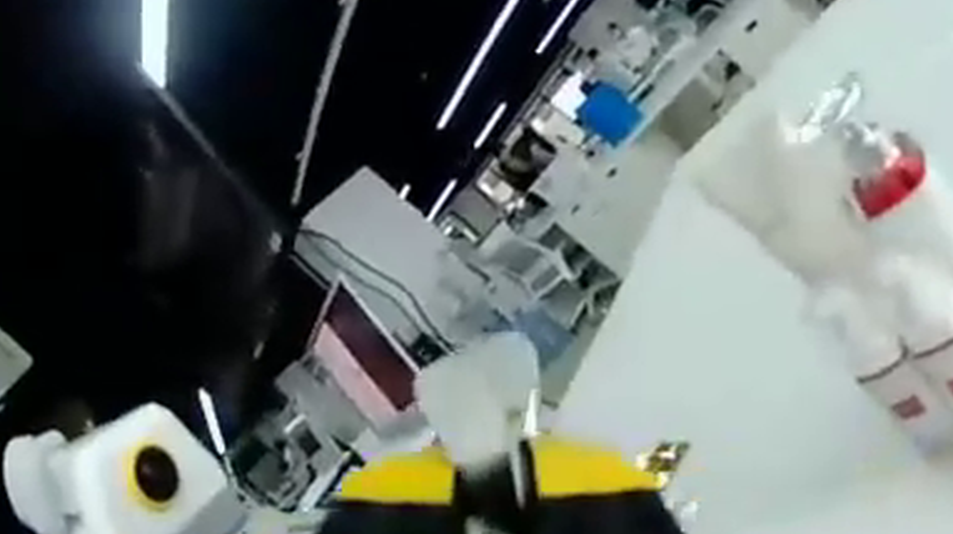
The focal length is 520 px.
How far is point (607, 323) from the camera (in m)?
0.851
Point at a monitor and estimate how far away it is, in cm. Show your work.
Pixel: (355, 348)
Edges: (322, 312), (407, 411)
Apparent size = √((407 - 322)² + (411 - 312)²) = 130 px
Physical size ≈ 21.5 cm
Depth = focal length × physical size / apparent size = 520 × 21.5 / 130 = 86.0 cm
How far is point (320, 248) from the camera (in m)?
4.685
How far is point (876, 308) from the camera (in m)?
0.160
